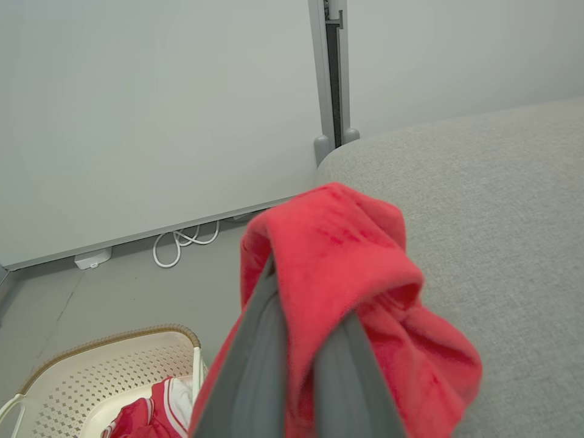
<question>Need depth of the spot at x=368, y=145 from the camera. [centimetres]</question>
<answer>45.0</answer>
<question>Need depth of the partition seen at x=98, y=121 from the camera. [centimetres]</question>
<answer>63.2</answer>
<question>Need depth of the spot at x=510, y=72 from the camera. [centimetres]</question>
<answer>69.5</answer>
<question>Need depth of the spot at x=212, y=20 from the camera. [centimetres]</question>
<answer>55.7</answer>
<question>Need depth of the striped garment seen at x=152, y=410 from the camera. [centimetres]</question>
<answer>47.3</answer>
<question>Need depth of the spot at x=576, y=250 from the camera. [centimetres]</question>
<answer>22.6</answer>
